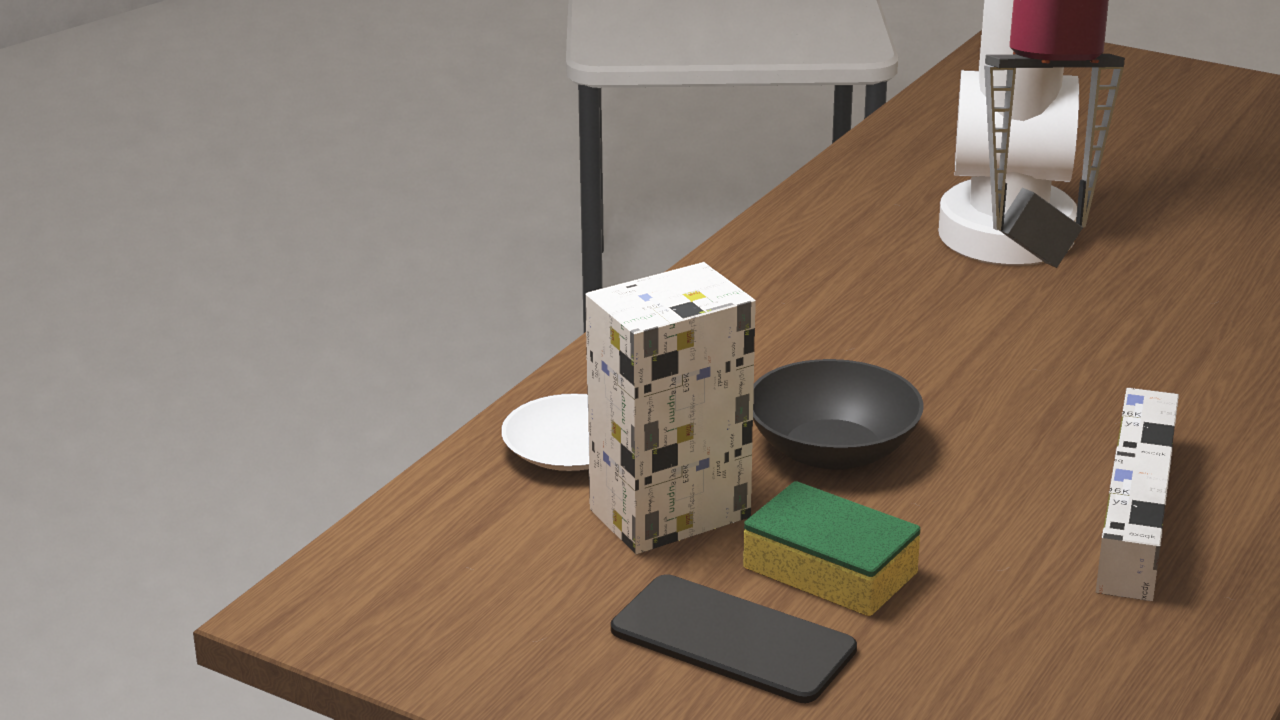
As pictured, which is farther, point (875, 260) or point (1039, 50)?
point (875, 260)

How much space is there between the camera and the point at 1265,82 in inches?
87.52

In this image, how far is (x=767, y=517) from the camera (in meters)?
1.441

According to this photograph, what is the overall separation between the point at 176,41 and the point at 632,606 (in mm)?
3040

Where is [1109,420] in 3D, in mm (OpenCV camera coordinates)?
(355, 46, 1624)

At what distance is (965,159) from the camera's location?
71.92 inches

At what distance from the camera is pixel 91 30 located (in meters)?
4.255

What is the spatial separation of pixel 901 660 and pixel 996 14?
0.626 meters

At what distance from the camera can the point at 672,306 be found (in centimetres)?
141.8

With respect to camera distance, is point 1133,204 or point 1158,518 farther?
point 1133,204

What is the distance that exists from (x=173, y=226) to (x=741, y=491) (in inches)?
84.70

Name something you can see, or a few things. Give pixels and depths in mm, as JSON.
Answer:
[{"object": "phone", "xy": [735, 638], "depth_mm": 1372}, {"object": "block", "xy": [1040, 227], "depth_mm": 1342}]

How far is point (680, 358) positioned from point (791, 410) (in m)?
0.222

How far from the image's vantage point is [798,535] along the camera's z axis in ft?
4.664

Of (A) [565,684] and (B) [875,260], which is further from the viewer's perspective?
(B) [875,260]

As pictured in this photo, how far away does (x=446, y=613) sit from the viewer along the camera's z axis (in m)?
1.411

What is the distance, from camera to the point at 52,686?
2.406m

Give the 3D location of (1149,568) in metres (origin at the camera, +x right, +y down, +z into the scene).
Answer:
(0.334, 0.137, 1.406)
